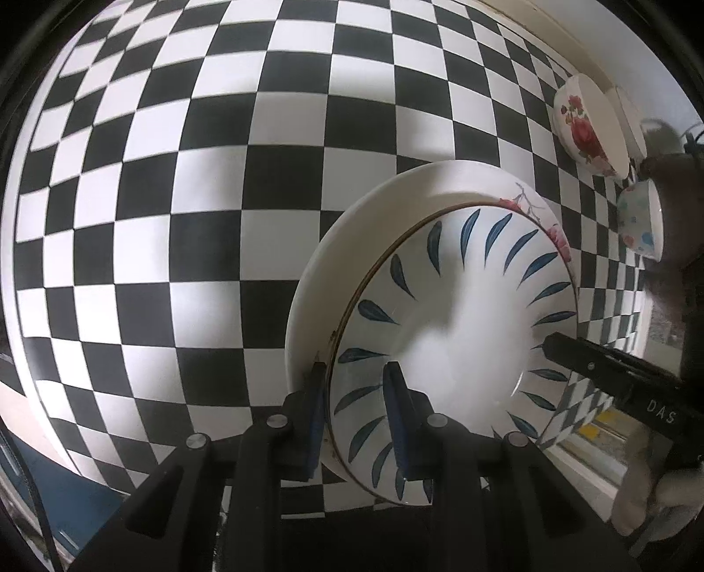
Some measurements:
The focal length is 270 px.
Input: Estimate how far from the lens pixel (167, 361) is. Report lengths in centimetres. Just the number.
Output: 15.2
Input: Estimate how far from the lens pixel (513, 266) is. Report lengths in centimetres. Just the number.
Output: 16.9
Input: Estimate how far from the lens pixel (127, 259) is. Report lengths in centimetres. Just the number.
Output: 13.4
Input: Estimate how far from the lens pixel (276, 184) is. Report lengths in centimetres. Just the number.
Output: 15.1
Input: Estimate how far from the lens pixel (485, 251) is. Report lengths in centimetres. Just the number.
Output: 16.0
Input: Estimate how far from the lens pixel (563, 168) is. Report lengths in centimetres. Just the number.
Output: 20.3
